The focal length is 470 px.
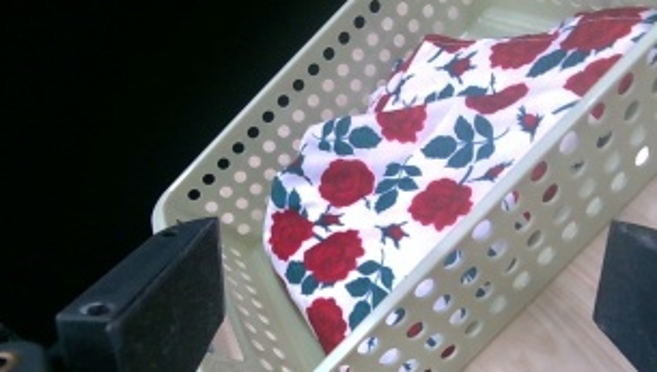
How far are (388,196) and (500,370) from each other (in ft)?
0.371

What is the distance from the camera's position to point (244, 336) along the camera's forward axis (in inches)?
9.98

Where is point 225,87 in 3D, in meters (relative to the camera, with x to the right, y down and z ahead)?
(-0.202, -0.195, 0.952)

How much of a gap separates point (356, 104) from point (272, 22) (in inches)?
25.83

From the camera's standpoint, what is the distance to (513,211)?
0.172 m

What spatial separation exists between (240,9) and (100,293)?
0.915 m

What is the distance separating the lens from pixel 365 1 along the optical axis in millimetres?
324

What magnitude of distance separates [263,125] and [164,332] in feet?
0.878

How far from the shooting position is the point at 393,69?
1.142 feet

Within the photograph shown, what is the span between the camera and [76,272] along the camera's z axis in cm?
101.1

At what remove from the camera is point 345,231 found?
27.2 centimetres

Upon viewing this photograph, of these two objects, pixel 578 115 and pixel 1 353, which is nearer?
pixel 1 353

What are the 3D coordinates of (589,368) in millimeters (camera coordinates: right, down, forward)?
(108, 76, 182)

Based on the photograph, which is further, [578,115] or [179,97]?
[179,97]

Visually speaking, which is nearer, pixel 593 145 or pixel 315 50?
pixel 593 145

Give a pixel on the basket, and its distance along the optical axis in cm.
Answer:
(276, 130), 33.8 cm

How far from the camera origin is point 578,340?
0.625 feet

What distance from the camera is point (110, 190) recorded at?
3.175 ft
